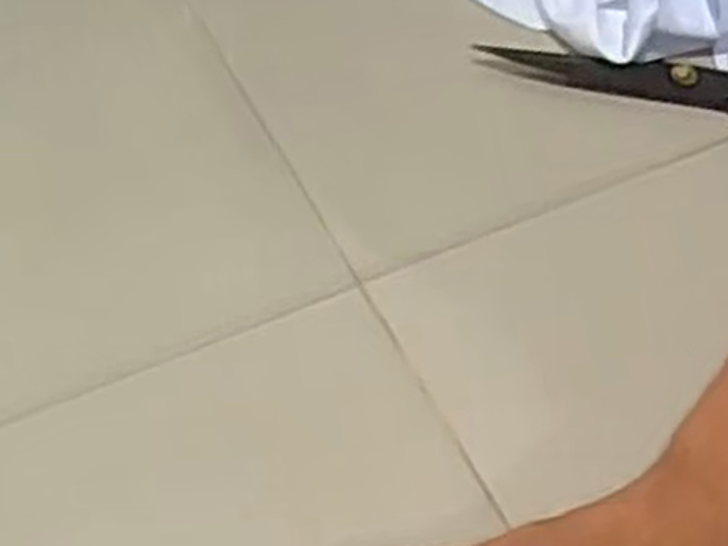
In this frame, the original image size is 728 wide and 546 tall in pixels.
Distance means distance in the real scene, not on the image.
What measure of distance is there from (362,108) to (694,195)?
17.5 cm

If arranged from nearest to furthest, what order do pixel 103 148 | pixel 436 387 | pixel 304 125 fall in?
pixel 436 387
pixel 103 148
pixel 304 125

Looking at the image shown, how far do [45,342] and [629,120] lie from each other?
0.306 meters

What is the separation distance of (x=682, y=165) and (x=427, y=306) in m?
0.153

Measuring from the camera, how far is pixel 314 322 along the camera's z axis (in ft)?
1.718

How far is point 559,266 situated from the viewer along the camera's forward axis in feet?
1.810

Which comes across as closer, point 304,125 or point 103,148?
point 103,148

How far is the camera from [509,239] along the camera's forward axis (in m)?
0.557

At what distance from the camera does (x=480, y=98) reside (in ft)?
2.025

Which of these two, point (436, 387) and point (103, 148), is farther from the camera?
point (103, 148)

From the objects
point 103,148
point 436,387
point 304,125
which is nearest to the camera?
point 436,387

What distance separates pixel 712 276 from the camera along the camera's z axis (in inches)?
21.65

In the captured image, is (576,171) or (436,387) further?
(576,171)

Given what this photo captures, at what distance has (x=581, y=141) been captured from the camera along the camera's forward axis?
598 millimetres

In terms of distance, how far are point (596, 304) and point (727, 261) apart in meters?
0.066

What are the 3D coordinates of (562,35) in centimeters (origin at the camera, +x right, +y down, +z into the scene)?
(10.1, -12.1, 61.9)

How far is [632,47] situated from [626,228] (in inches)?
4.05

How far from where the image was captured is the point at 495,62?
61.4 cm

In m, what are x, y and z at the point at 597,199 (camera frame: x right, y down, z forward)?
(0.110, -0.035, 0.577)

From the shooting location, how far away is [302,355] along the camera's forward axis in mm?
516

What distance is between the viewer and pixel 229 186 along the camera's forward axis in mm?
576

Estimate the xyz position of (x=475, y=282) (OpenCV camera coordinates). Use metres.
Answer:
(0.049, 0.004, 0.542)

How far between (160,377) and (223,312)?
0.080 metres
